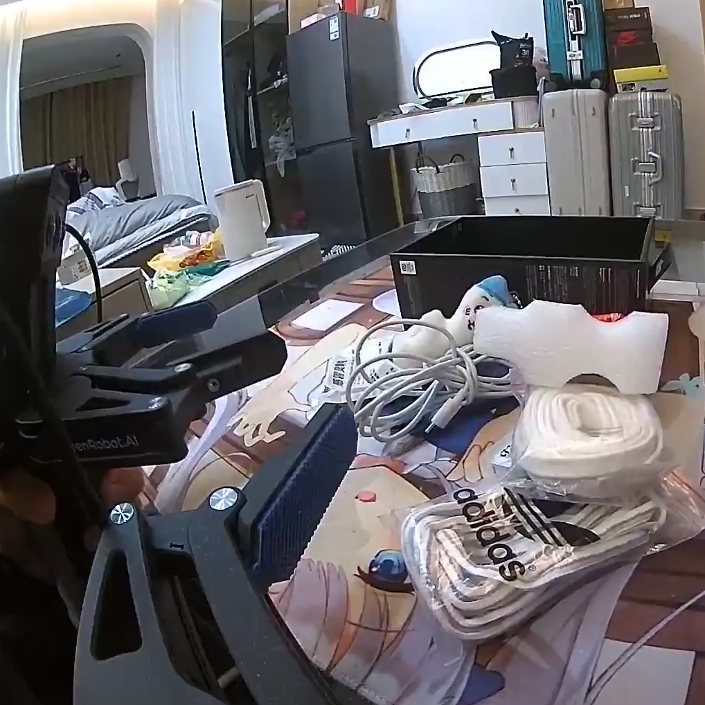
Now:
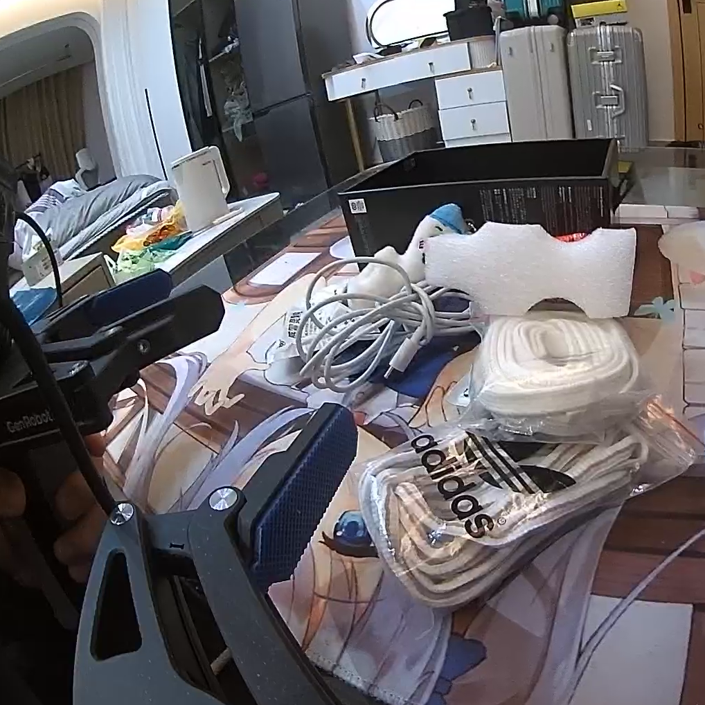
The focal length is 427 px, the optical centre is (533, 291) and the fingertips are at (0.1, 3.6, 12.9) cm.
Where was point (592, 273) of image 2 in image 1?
[626, 353]
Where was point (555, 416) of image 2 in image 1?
[587, 480]
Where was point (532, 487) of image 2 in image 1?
[561, 540]
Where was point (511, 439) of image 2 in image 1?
[545, 498]
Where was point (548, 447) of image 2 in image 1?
[577, 506]
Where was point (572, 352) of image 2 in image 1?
[605, 424]
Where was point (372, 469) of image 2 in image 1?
[415, 515]
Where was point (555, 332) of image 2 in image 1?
[590, 405]
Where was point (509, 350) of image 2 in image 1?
[548, 419]
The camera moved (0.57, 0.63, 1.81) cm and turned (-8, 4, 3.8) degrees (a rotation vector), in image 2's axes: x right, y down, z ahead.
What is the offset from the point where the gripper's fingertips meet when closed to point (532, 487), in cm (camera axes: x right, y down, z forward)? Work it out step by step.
Match in image 1: (561, 540)
Lens distortion: too large to triangulate
Estimated depth ≈ 12.0 cm
Right of the camera ≈ 0.0 cm
Down from the camera ≈ 6.0 cm
From the fingertips = (right, down, depth) − fingertips = (0.0, 6.0, 12.0) − (0.1, 3.6, 12.9) = (-0.1, 2.4, -0.9) cm
Between the fingers? no
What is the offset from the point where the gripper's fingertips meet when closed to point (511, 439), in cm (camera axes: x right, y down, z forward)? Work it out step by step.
Match in image 1: (545, 498)
Lens distortion: too large to triangulate
Estimated depth ≈ 13.4 cm
Right of the camera ≈ -0.7 cm
Down from the camera ≈ 4.9 cm
From the fingertips = (right, down, depth) − fingertips = (-0.7, 4.9, 13.4) − (0.1, 3.6, 12.9) = (-0.8, 1.3, 0.5) cm
Between the fingers? maybe
